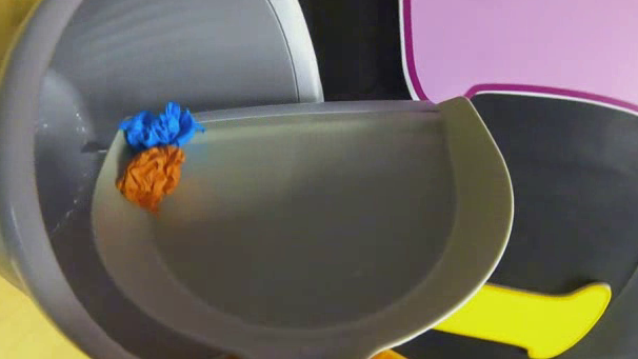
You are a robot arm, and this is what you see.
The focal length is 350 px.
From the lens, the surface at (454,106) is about 17.7 cm away.
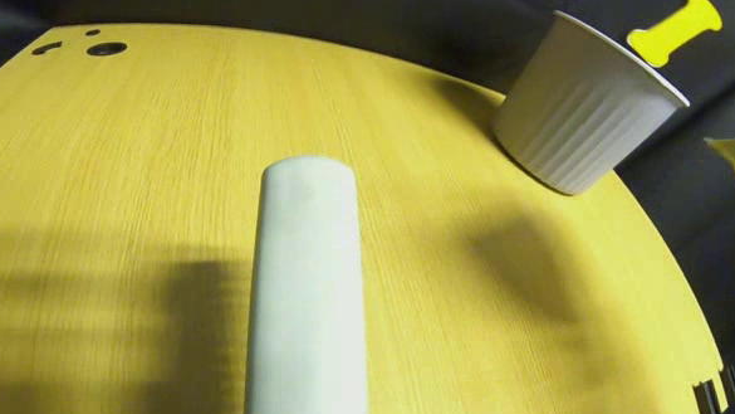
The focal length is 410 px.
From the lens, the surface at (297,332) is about 10.7 cm away.
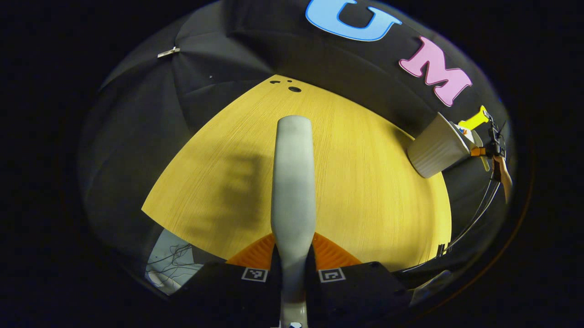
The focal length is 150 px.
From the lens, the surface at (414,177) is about 42.4 cm away.
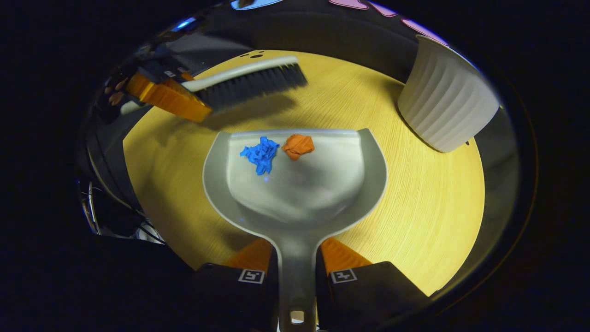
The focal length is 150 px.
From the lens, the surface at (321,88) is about 25.7 cm away.
